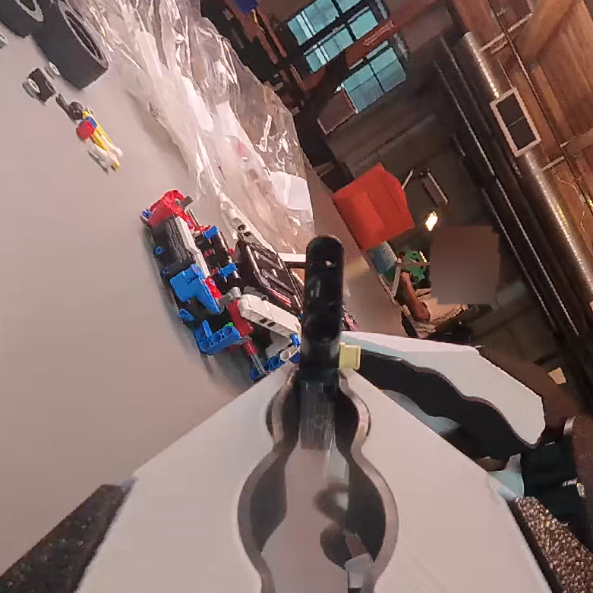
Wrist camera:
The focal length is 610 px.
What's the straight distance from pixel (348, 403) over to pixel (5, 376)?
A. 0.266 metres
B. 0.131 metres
B. 0.131 metres
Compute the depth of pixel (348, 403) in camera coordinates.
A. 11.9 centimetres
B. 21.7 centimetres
A. 11.9 centimetres
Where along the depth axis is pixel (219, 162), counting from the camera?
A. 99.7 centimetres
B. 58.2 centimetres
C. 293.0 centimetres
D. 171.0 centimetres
B. 58.2 centimetres
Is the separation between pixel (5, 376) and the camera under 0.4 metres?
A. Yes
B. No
A. Yes
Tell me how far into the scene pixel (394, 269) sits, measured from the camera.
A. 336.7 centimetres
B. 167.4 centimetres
A. 336.7 centimetres
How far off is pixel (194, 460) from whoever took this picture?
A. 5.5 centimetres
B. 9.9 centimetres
B. 9.9 centimetres
